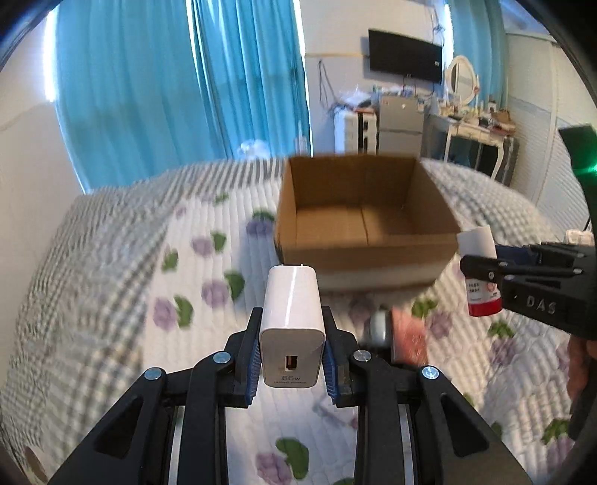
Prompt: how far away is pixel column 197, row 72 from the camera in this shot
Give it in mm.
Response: 1408 millimeters

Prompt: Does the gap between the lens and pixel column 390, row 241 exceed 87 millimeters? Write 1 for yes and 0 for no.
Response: 1

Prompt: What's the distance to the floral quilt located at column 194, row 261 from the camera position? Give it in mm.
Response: 327 millimeters

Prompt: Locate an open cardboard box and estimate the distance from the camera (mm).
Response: column 373, row 254, 220 millimeters

